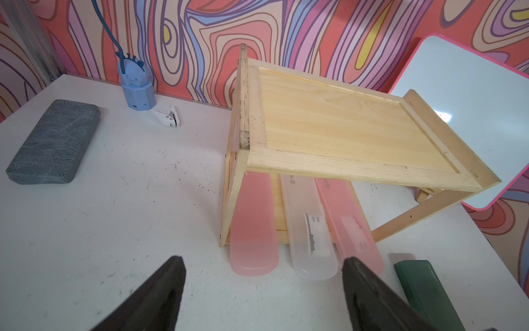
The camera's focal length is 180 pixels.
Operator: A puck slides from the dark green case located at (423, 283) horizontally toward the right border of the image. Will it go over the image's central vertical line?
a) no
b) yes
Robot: a) no
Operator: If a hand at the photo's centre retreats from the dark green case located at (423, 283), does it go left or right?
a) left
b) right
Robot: a) left
